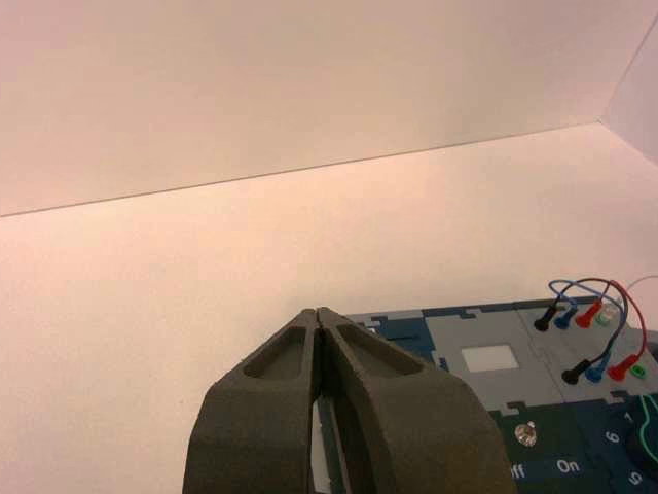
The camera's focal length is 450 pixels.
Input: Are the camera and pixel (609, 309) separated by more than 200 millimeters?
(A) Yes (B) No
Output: (A) Yes
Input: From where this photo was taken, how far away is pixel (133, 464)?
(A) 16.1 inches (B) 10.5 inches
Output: (A) 16.1 inches
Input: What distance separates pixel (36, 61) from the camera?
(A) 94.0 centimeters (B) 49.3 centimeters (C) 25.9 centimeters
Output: (B) 49.3 centimeters
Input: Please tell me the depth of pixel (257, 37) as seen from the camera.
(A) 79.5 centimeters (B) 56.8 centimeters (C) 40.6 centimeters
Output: (B) 56.8 centimeters
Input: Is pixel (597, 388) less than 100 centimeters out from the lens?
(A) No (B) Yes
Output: (B) Yes
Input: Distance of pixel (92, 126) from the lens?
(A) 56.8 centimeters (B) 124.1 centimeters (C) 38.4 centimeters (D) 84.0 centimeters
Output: (A) 56.8 centimeters
